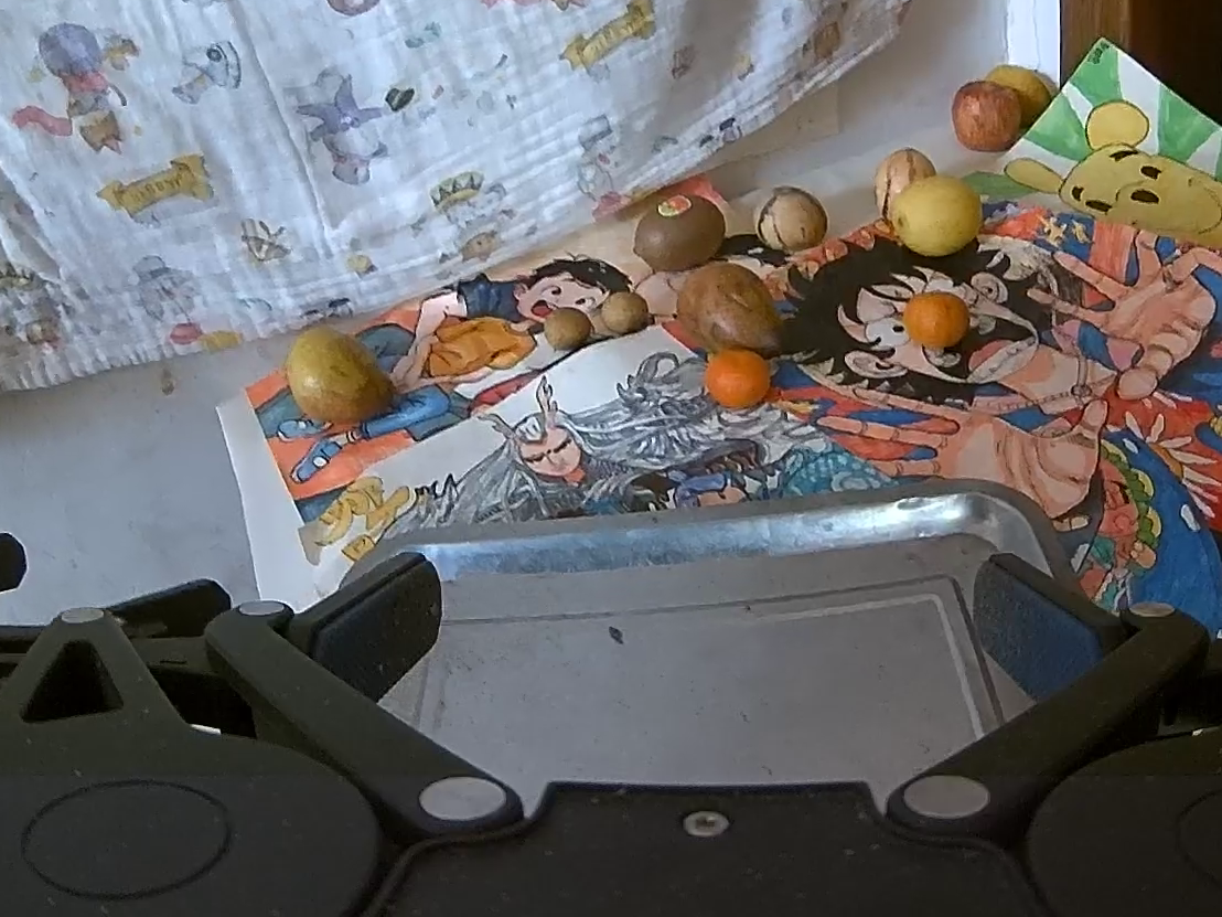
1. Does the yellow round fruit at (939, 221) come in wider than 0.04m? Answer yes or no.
Yes.
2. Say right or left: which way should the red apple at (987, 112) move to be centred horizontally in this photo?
Left.
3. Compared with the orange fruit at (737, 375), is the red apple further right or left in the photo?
Right.
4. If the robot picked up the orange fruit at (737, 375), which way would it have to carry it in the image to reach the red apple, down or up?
Up.
